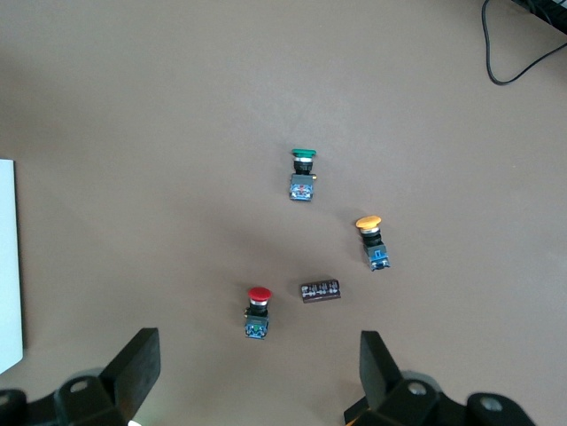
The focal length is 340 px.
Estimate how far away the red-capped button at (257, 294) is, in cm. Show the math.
Actual size ~ 3.7 cm
Endpoints: (248, 294), (271, 294)
Apparent size = 271 - 248 = 23 px
Depth = focal length * actual size / apparent size = 340 * 3.7 / 23 = 54.7 cm
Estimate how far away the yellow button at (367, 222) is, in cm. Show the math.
Actual size ~ 3.7 cm
Endpoints: (356, 225), (381, 220)
Apparent size = sqrt((381 - 356)**2 + (225 - 220)**2) = 25 px
Depth = focal length * actual size / apparent size = 340 * 3.7 / 25 = 50.3 cm
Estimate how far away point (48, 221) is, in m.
0.58
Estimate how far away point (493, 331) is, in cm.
56.7
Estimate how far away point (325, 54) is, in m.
0.52
